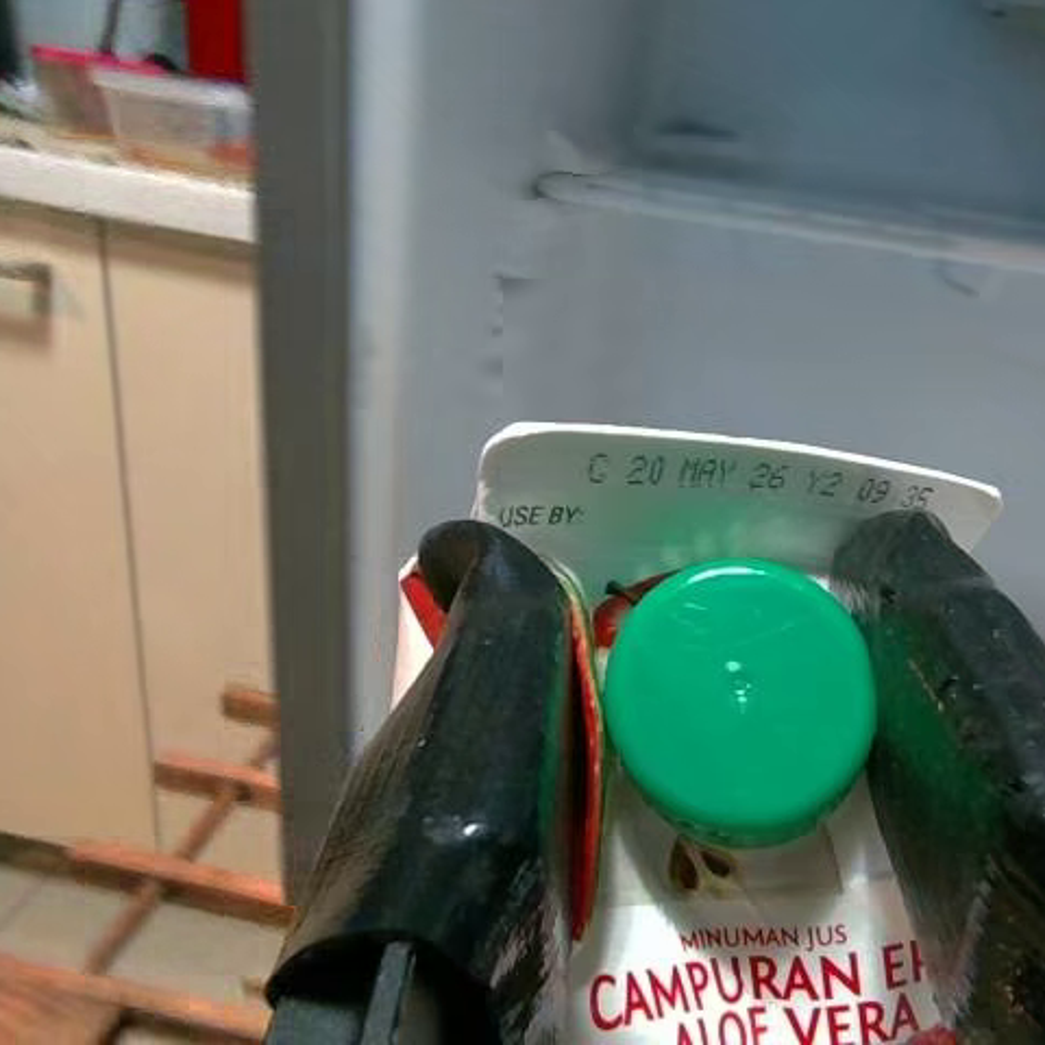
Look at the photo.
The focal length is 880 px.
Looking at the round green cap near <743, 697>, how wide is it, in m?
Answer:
About 0.027 metres
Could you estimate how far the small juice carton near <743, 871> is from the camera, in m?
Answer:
About 0.092 metres
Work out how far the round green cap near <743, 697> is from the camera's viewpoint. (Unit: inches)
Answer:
About 3.3 inches
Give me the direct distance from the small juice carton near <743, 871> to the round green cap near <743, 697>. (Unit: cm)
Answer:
About 2.2 centimetres
